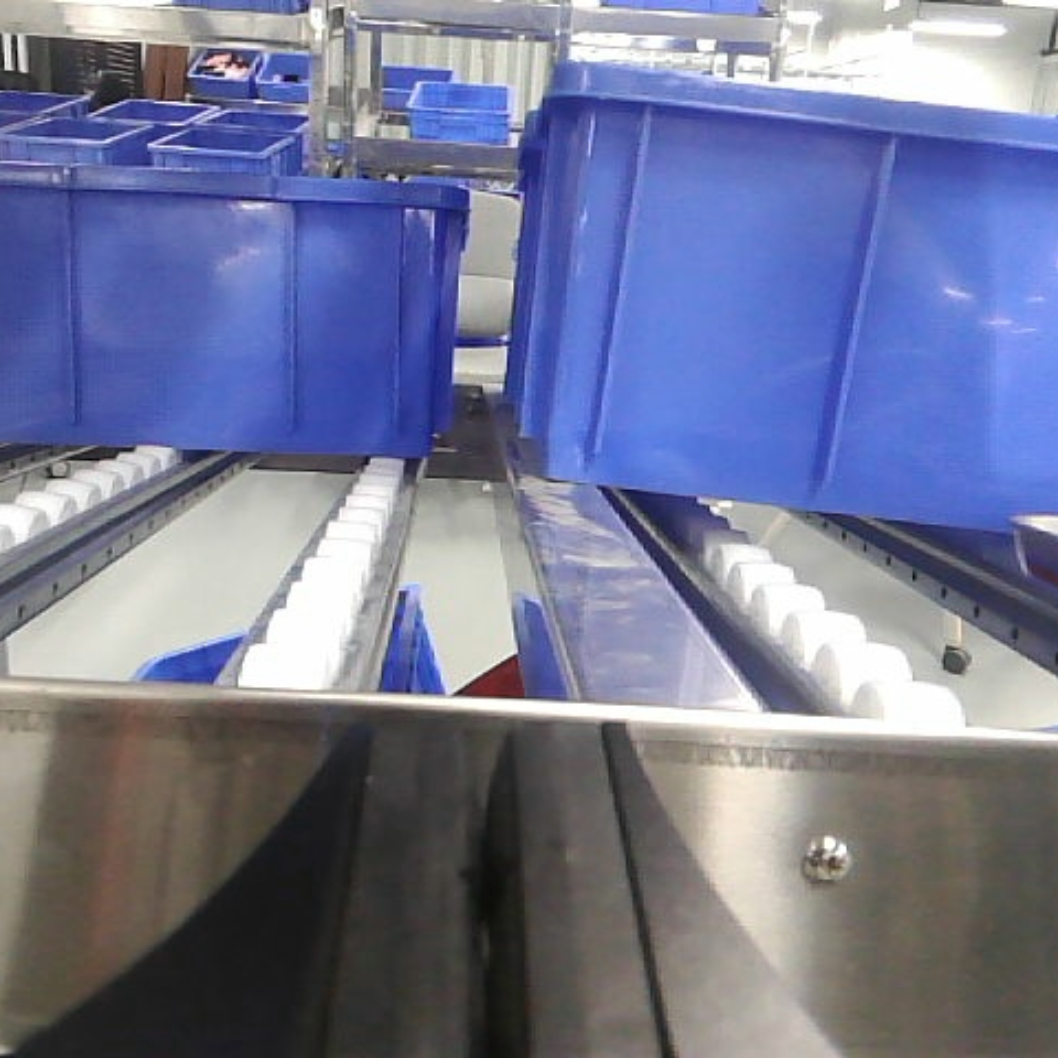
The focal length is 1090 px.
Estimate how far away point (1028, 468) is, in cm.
50.0
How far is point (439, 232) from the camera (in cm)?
68.3
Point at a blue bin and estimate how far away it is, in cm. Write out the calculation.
Location: (184, 309)
Endpoints: (168, 444), (179, 173)
Span in pixels = √((179 - 168)² + (444 - 173)²) = 271 px
True span ≈ 16.6 cm
Depth = focal length · true span / span in pixels = 1090 · 16.6 / 271 = 66.8 cm
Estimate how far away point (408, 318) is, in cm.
69.4
